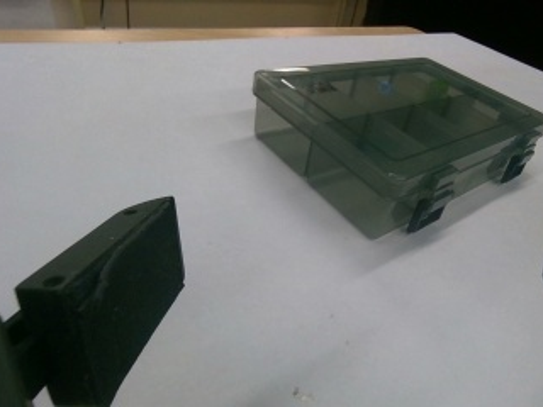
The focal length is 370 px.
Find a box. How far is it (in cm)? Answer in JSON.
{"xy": [394, 133], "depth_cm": 22.3}
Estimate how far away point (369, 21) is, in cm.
162.5
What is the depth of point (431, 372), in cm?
15.7
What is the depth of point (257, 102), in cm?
25.4
